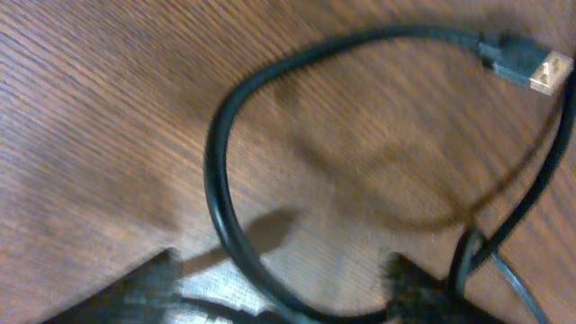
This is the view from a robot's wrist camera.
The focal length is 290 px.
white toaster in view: no
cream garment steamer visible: no
depth order point x=178, y=101 vs point x=544, y=103 - farther: point x=544, y=103
3D distance between point x=481, y=22 and the plug near x=532, y=67: 2.7 cm
